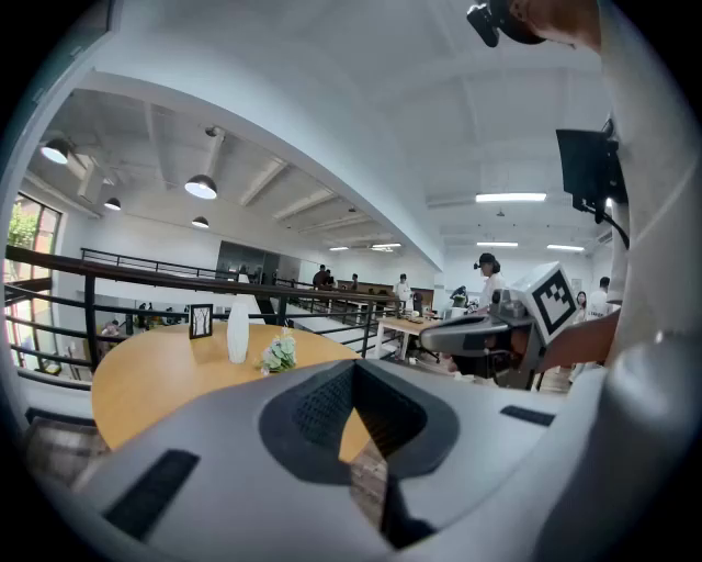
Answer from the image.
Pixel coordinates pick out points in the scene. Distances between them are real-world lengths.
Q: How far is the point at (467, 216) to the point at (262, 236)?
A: Best guess: 257 in.
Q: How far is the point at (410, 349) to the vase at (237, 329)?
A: Best guess: 108 in.
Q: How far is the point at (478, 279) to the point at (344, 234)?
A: Best guess: 189 in.
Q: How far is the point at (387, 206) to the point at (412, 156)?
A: Best guess: 47 in.
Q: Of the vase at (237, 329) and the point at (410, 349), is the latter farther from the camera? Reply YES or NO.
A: YES.
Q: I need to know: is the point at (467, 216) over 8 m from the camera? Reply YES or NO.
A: NO.
